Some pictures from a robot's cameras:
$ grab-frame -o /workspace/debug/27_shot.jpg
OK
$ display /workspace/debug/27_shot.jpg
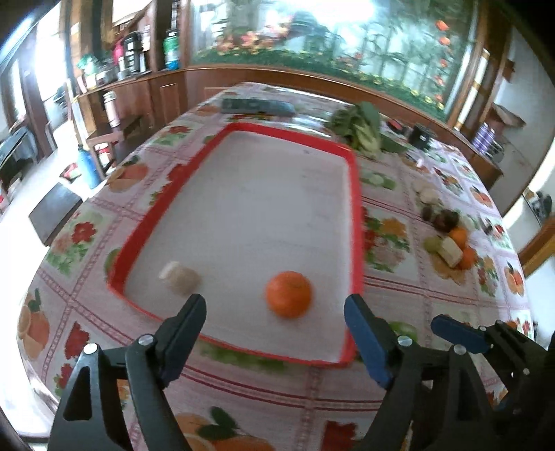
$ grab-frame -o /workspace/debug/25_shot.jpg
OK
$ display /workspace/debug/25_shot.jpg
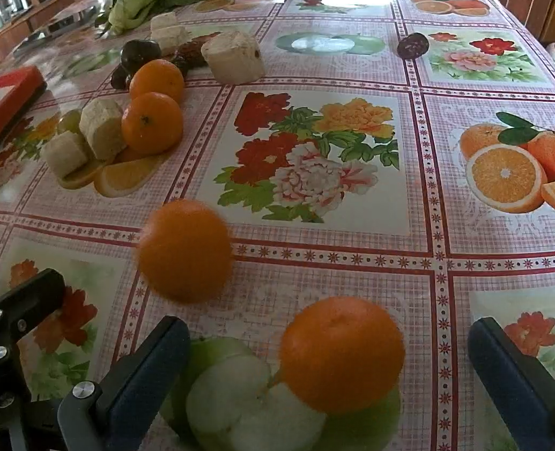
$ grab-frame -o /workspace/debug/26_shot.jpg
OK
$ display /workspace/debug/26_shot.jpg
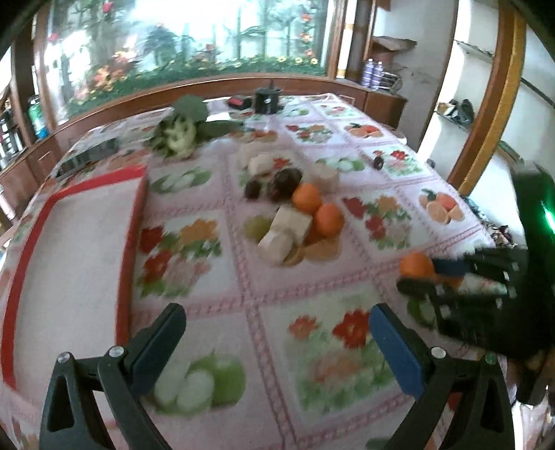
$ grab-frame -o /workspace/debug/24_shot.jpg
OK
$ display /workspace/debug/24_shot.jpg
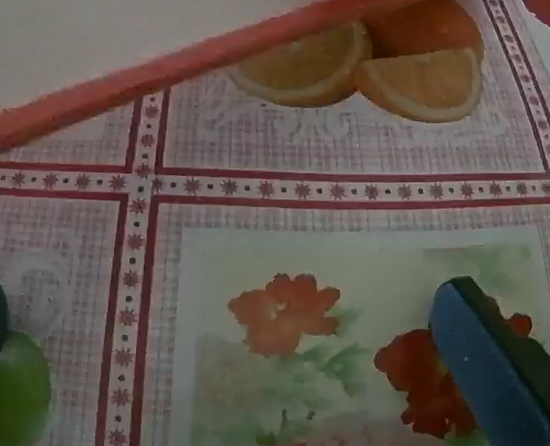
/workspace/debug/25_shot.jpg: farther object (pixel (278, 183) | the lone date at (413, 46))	the lone date at (413, 46)
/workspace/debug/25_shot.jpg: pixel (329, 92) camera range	7.4 inches
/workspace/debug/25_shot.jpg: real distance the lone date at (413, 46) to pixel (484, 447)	9.3 inches
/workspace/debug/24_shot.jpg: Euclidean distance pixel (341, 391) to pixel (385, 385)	0.4 inches
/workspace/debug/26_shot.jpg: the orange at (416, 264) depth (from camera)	6.4 inches
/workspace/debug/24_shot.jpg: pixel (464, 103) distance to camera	5.8 inches
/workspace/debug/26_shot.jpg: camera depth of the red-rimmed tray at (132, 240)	7.0 inches
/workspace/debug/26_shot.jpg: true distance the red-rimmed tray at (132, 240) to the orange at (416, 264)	10.3 inches
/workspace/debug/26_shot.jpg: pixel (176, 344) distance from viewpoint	3.4 inches
